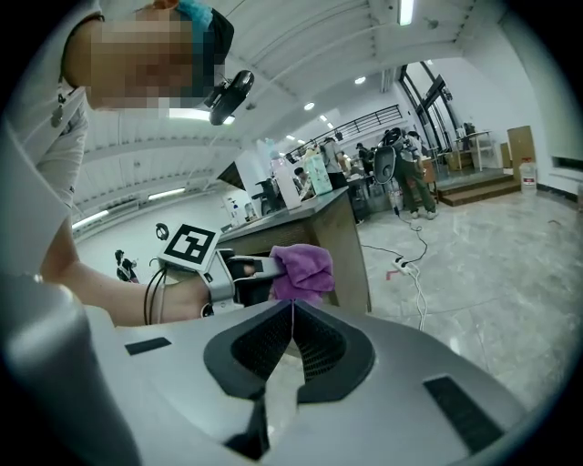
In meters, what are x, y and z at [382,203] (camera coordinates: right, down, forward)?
(1.723, -0.564, 2.357)

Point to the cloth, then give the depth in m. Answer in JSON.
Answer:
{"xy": [301, 270], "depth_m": 0.198}

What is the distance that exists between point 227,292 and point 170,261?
7.4 cm

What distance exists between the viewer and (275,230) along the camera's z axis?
273 mm

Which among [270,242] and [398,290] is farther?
[398,290]

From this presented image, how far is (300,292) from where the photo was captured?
206 millimetres

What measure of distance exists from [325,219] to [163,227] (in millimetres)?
1676

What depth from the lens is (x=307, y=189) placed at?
0.62m

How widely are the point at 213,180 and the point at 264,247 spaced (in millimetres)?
5358

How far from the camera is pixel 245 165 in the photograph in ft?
11.97

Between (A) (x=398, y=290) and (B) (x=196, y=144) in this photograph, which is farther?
(B) (x=196, y=144)

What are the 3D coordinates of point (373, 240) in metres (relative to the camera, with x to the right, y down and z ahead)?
(0.974, 0.098, 1.533)

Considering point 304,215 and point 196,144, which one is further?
point 196,144

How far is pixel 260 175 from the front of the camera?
3.29 meters

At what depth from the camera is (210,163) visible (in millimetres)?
3664

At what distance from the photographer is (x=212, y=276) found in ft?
0.45

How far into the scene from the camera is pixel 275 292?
21.9 cm

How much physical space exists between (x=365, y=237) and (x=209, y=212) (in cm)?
544.3
